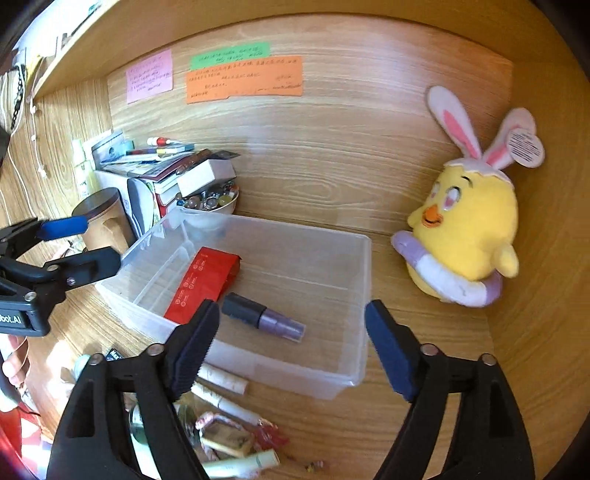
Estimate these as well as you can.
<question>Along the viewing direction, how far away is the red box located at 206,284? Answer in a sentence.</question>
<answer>Looking through the camera, the red box located at 206,284 is about 255 mm away.</answer>
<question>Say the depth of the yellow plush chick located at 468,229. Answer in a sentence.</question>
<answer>From the lens, the yellow plush chick located at 468,229 is about 177 mm away.</answer>
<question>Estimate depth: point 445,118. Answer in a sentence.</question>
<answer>The camera is separated from point 445,118 by 211 mm.</answer>
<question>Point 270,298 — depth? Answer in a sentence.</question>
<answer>Along the camera's viewing axis, point 270,298 is 265 mm out.</answer>
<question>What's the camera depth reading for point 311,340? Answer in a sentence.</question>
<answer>Looking through the camera, point 311,340 is about 221 mm away.</answer>
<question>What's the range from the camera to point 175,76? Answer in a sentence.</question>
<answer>Along the camera's viewing axis, point 175,76 is 287 mm out.</answer>
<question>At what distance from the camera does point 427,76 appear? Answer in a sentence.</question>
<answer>The distance between the lens and point 427,76 is 201 mm.</answer>
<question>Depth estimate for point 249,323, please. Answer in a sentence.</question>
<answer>From the viewpoint of this photo, point 249,323 is 226 mm away.</answer>
